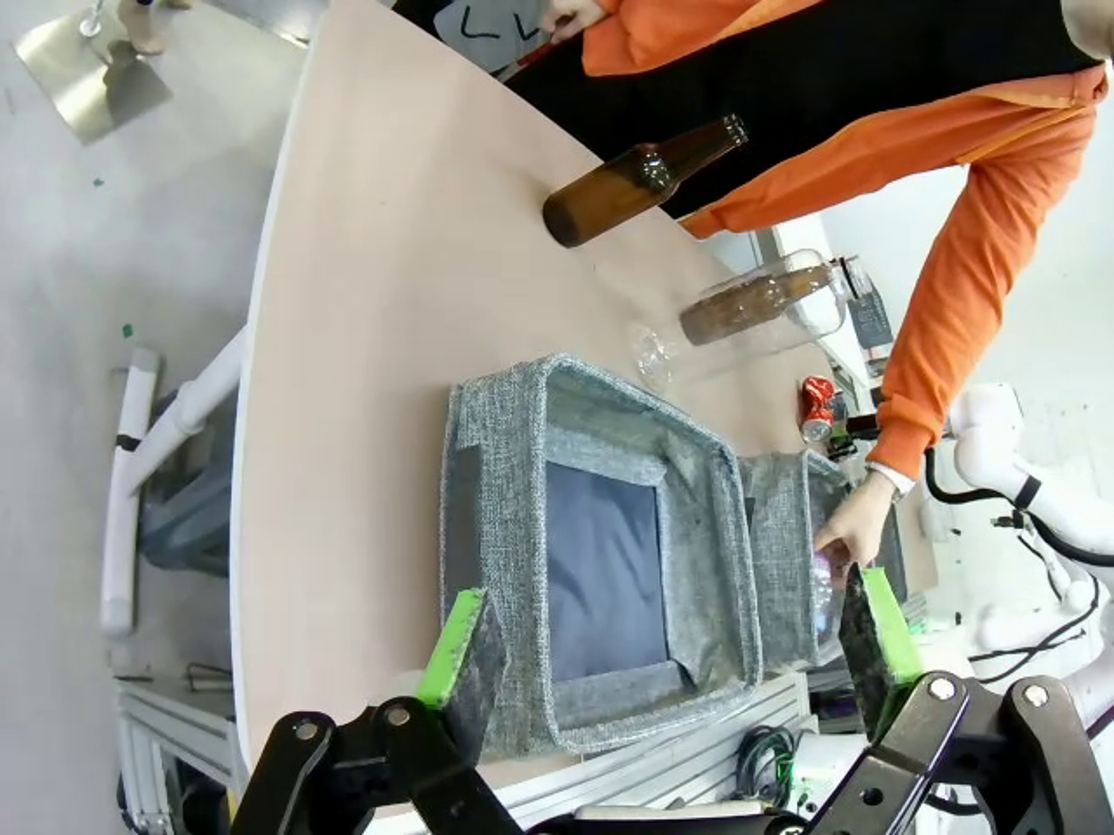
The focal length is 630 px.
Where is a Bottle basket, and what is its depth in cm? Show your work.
Location: (505, 521)
Opposite edges: (570, 357), (616, 746)
Size in pixels = √((616 - 570)² + (746 - 357)²) = 392 px
Actual size ≈ 22.2 cm
Distance from the camera = focal length × actual size / size in pixels = 630 × 22.2 / 392 = 35.7 cm
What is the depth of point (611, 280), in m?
0.62
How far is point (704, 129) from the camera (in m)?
0.46
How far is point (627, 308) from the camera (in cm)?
62.9
